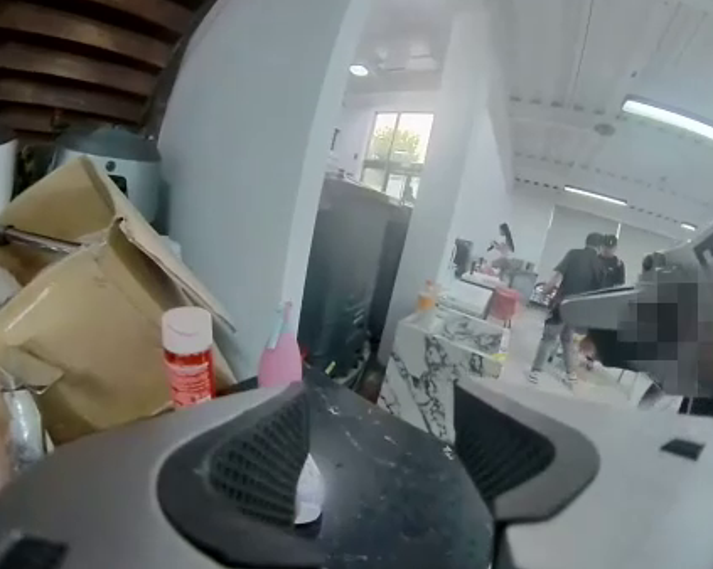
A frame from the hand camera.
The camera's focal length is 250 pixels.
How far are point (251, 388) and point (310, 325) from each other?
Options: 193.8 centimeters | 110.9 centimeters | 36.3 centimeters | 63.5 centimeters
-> 63.5 centimeters
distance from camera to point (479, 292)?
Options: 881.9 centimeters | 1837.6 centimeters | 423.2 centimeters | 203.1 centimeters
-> 203.1 centimeters
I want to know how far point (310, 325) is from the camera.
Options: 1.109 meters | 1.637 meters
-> 1.109 meters
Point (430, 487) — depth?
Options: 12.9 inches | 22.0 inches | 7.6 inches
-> 12.9 inches
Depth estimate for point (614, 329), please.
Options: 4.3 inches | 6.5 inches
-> 6.5 inches
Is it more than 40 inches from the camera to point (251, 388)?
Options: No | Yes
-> No
